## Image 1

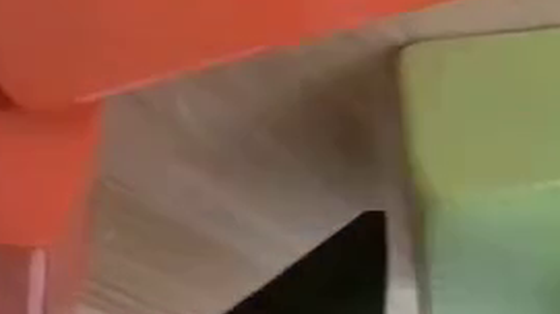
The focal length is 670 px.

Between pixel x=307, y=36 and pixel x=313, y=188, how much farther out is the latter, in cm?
4.2 cm
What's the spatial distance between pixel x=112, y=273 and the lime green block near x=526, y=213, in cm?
8.5 cm
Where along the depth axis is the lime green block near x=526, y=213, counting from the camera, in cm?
7.3 cm
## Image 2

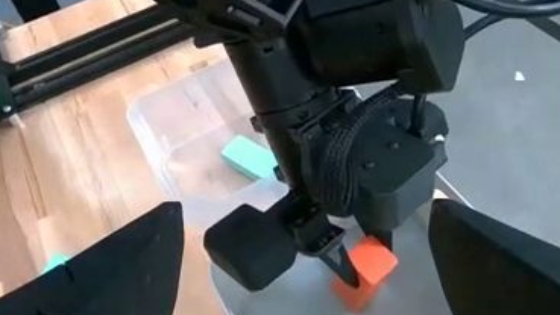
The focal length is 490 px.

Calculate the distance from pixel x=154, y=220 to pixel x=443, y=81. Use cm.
20.5 cm
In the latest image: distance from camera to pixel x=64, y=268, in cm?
7.3 cm
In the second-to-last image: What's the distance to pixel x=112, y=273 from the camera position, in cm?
13.5 cm
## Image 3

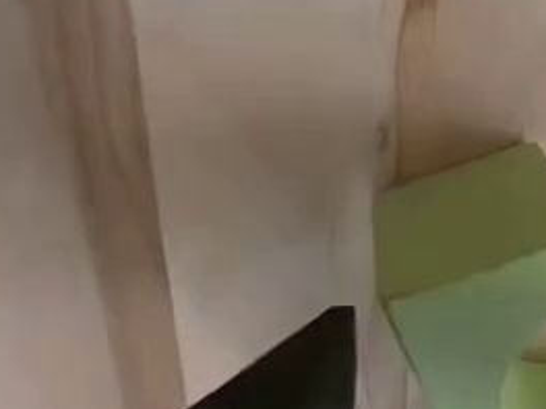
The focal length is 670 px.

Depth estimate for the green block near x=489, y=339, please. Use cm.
9.0 cm
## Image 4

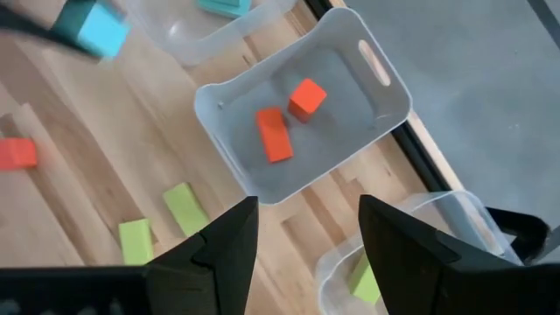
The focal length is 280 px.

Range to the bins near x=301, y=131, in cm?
37.1 cm
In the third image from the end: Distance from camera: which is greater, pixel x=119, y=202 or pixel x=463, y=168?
pixel x=463, y=168
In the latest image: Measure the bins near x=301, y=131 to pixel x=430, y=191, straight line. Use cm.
18.7 cm
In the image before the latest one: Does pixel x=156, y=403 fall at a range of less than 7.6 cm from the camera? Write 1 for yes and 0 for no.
0
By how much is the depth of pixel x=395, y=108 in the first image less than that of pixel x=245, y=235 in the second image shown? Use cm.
22.1 cm
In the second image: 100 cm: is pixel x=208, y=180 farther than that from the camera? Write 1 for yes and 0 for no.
0
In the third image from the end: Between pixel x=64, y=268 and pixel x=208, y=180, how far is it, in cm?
46.4 cm
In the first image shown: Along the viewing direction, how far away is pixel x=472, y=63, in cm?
8.8 cm
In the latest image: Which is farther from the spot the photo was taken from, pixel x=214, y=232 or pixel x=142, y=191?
pixel x=142, y=191
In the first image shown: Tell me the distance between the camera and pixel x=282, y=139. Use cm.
11.0 cm
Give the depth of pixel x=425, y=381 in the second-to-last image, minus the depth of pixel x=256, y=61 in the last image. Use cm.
-28.7 cm
